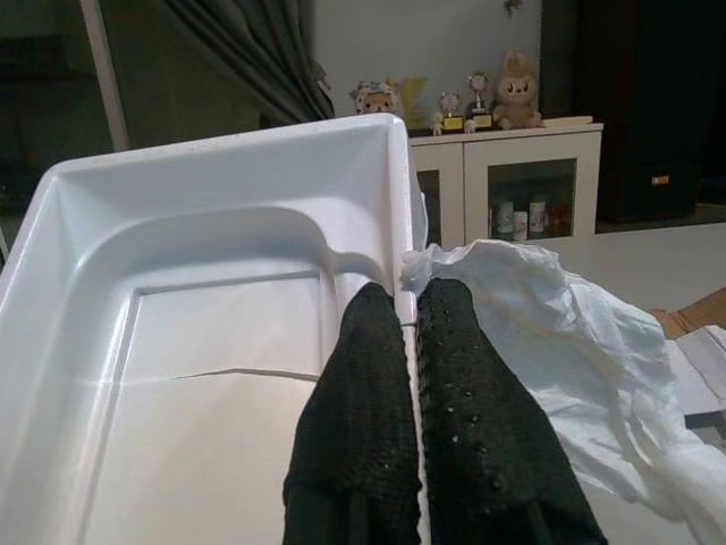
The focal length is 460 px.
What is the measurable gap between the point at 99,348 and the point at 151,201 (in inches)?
1.77

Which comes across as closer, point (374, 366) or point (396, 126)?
point (374, 366)

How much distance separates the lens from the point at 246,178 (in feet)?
0.413

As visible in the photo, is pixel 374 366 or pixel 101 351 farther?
pixel 101 351

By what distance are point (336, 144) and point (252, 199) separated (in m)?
0.029

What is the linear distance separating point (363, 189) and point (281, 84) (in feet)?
4.194

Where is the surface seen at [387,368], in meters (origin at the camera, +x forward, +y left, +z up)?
(0.069, -0.003, -0.014)

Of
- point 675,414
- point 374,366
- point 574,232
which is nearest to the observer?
point 374,366

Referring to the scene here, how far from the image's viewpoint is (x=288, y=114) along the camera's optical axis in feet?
4.269

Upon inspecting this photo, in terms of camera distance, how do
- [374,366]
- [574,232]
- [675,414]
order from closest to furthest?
[374,366] < [675,414] < [574,232]

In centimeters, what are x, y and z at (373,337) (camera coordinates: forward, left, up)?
(7.5, -0.1, -1.1)

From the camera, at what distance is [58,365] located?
12.3 cm

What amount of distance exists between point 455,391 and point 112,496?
0.332 feet

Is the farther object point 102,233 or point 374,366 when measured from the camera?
point 102,233

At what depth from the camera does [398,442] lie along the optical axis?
60mm

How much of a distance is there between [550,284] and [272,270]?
77 mm

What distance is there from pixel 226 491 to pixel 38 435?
0.169ft

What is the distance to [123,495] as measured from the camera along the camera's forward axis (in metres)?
0.115

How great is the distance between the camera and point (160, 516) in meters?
0.111

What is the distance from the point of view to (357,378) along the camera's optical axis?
0.067 meters

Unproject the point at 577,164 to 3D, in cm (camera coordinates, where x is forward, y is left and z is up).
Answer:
(112.3, -51.9, 26.6)

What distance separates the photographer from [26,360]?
11.7cm

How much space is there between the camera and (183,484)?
0.370 ft
